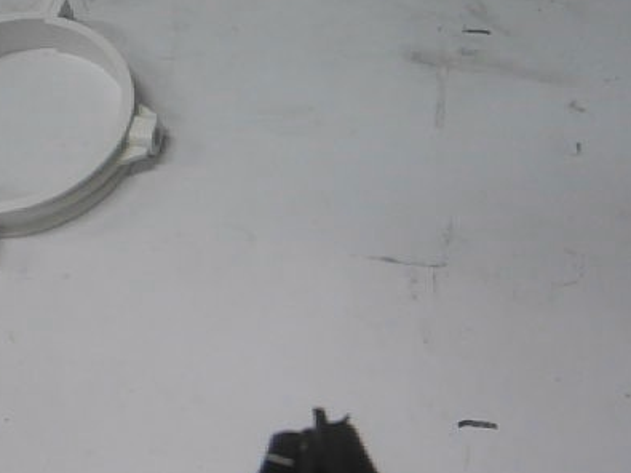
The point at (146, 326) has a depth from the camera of 14 in.
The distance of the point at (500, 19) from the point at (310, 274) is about 7 in.
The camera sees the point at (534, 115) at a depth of 16 in.
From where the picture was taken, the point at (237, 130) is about 16 in away.
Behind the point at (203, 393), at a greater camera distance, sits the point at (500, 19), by 4 in.
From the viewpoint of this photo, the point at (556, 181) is 15 in away.
